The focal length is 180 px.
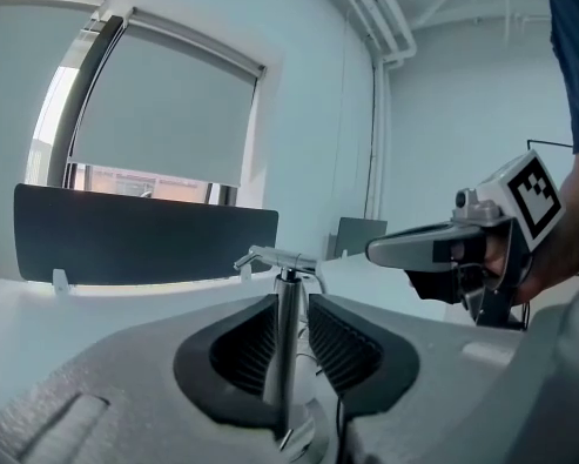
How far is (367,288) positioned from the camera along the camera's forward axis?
2.160 feet

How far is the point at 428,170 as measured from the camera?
4.084ft

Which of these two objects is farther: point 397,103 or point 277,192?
point 397,103

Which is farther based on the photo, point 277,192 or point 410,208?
point 410,208

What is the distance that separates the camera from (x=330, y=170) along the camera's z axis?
0.984 meters

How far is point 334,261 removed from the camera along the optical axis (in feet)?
3.228

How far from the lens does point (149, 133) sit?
0.512 meters

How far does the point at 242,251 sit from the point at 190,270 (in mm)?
175

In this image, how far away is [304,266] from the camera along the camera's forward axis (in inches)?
5.14

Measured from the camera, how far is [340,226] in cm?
96.5

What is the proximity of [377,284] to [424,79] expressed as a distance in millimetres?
2035

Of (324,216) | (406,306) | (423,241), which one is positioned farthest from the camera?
(324,216)

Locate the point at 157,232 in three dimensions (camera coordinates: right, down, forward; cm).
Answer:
(-35.4, 0.8, 42.4)

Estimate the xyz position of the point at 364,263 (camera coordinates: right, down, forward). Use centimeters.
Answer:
(43.4, 19.2, 98.3)

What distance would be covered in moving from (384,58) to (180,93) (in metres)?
2.001

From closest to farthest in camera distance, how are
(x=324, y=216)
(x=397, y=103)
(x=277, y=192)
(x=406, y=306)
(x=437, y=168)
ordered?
1. (x=406, y=306)
2. (x=277, y=192)
3. (x=324, y=216)
4. (x=437, y=168)
5. (x=397, y=103)

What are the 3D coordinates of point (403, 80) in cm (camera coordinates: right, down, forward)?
(118.5, -156.2, 123.7)

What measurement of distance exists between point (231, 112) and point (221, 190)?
1.269 feet

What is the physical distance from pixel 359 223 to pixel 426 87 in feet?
5.268

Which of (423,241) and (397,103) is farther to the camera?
(397,103)

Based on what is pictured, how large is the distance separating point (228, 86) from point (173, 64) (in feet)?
0.893

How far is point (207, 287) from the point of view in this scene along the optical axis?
0.536 m

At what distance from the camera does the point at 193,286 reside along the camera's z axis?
20.64 inches
